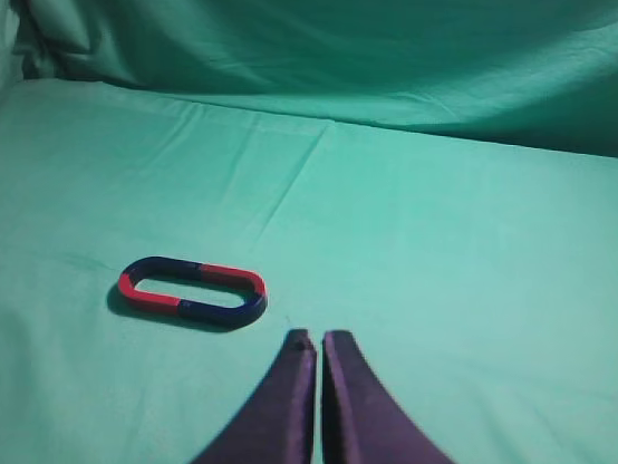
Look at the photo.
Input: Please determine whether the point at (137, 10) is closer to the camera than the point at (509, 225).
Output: no
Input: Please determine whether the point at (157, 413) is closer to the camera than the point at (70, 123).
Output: yes
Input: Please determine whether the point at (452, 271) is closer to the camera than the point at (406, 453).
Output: no
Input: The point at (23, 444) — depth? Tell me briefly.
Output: 461 millimetres or so.
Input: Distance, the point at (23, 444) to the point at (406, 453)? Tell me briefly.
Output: Best guess: 481 millimetres.
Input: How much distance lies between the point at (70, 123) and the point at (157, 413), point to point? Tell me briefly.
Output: ~569 millimetres
